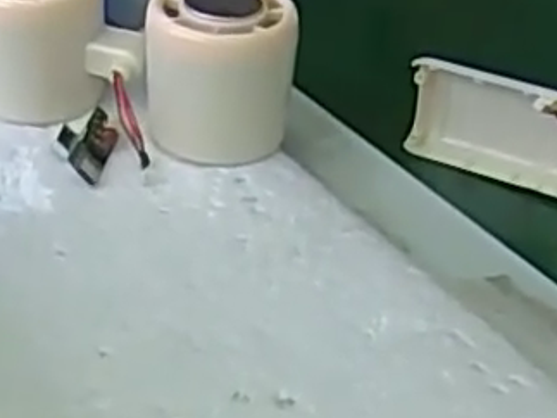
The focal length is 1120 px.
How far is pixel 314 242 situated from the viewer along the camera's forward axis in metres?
0.392

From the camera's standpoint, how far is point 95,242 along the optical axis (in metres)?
0.393

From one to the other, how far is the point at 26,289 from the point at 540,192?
210 mm

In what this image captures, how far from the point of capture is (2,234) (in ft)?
1.298

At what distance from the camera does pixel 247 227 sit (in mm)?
400

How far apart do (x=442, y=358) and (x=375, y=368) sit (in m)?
0.022

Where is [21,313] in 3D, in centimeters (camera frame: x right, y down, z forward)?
(-8.2, 3.3, 35.6)

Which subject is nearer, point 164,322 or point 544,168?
point 164,322

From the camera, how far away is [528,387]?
0.342 m

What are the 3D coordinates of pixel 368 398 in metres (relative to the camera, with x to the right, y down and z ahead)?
(0.027, 0.057, 0.334)

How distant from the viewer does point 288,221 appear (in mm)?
404

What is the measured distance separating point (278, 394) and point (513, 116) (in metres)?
0.172

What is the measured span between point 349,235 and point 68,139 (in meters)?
0.113

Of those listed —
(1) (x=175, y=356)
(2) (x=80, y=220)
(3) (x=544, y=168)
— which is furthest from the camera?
(3) (x=544, y=168)

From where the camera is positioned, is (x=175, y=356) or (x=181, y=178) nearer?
(x=175, y=356)

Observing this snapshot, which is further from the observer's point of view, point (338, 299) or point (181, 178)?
point (181, 178)

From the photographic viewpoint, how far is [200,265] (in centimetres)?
37.9

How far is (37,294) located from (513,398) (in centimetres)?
15.6

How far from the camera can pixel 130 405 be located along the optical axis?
32.7 cm

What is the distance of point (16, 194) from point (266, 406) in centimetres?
14.1

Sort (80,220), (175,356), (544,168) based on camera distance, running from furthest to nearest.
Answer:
1. (544,168)
2. (80,220)
3. (175,356)

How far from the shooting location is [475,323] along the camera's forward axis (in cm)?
36.3

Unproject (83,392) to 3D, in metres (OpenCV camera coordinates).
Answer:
(-0.058, 0.055, 0.331)
